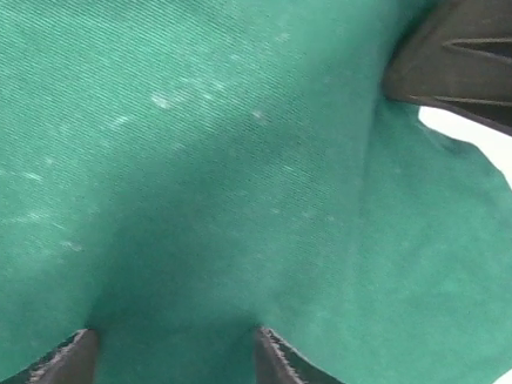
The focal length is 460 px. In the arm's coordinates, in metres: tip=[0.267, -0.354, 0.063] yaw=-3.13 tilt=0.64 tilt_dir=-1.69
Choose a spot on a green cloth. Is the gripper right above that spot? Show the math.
Green cloth: at (166, 160)
Going straight down, the gripper lands at: (175, 332)
Error right in the picture ≈ -0.003 m
Error up in the picture ≈ 0.054 m
Picture right, in the arm's axes = (cos(yaw), sin(yaw)) = (cos(-3.13), sin(-3.13)) = (-1.000, -0.012)
Picture up, in the arm's axes = (-sin(yaw), cos(yaw)) = (0.012, -1.000)
Move = error right × picture right + error up × picture up = -0.003 × (-1.000, -0.012) + 0.054 × (0.012, -1.000) = (0.004, -0.054) m
Target = tip + move = (0.267, -0.354) + (0.004, -0.054) = (0.271, -0.408) m
Length of the move = √(0.004² + (-0.054)²) = 0.054 m
Lined up (within 0.02 m)? 0.054 ≥ 0.02, so no
